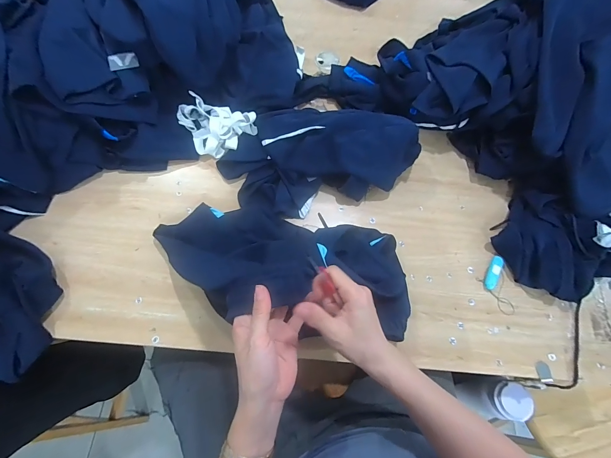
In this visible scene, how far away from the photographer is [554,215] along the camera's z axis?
0.520 meters

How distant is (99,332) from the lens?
47.4 cm

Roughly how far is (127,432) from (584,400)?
1376 mm

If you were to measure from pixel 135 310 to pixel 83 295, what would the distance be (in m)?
0.095

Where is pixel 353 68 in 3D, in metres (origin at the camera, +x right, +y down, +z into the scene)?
(0.107, -0.363, 0.652)

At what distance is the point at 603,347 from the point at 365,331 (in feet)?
1.595

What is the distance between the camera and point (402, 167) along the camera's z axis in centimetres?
56.4

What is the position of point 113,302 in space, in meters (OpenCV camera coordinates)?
(-0.329, 0.127, 0.496)

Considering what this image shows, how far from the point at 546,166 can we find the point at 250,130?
56.2 centimetres

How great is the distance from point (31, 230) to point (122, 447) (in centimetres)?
94.0

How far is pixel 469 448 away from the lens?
30.0 cm

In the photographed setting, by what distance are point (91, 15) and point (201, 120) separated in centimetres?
27.1

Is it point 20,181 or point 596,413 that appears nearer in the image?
point 20,181

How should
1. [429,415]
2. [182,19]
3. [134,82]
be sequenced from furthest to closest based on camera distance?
[134,82], [182,19], [429,415]

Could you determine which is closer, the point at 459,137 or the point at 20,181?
the point at 20,181

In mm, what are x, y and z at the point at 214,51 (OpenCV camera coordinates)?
(-165, -323, 527)

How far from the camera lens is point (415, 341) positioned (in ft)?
1.602

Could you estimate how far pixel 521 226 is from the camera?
1.743 ft

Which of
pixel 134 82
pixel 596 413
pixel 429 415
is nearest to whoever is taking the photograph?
pixel 429 415

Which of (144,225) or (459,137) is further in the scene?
(459,137)

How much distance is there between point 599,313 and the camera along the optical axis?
0.510 metres

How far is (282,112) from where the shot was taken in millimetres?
627

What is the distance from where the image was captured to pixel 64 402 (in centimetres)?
58.0
